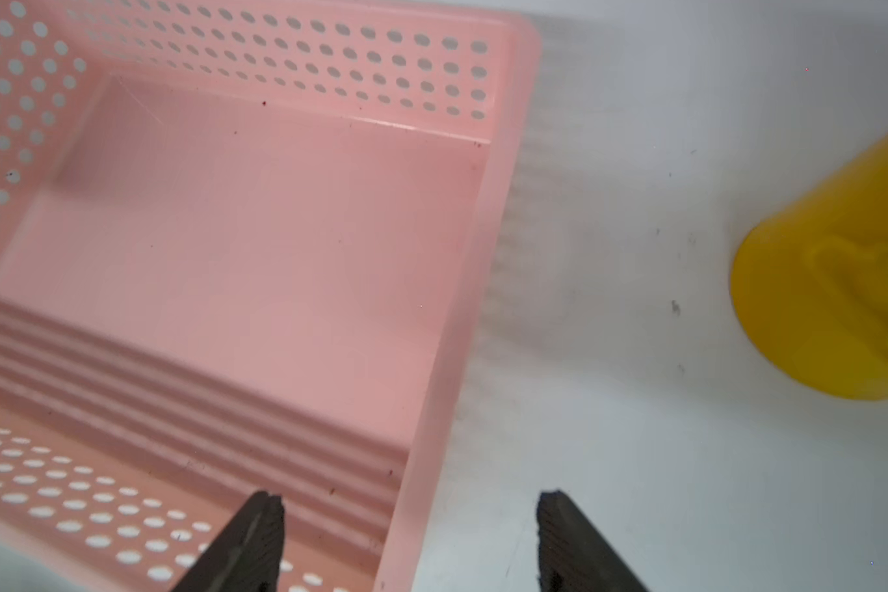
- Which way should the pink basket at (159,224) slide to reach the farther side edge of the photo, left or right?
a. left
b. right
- b. right
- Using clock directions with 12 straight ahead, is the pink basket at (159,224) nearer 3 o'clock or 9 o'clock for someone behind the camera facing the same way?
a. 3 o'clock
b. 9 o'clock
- b. 9 o'clock
